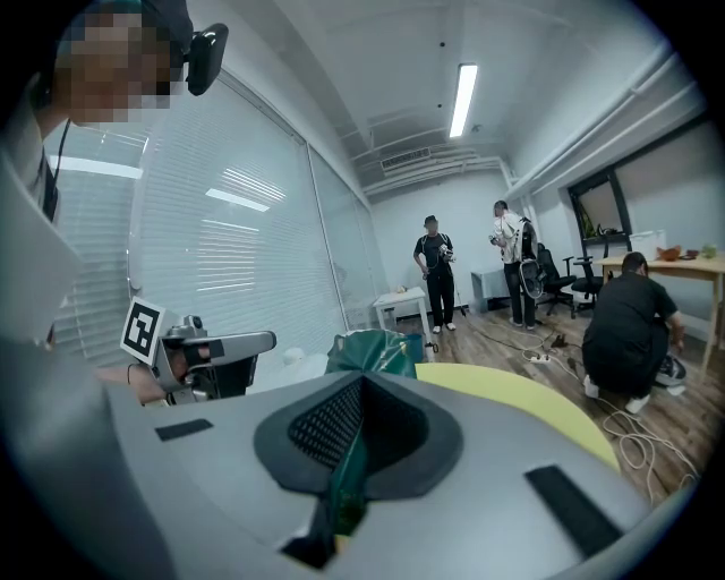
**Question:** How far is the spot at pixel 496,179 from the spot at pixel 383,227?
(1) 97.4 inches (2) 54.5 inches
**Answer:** (1)

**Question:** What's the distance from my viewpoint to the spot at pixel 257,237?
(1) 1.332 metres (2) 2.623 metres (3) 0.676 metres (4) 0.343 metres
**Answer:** (3)

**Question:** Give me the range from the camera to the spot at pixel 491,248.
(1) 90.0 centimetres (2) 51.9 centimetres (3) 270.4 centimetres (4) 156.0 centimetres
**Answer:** (3)

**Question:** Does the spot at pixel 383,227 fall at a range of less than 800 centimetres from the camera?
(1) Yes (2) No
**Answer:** (1)

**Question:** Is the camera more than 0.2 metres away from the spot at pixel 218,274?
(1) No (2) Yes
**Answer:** (2)

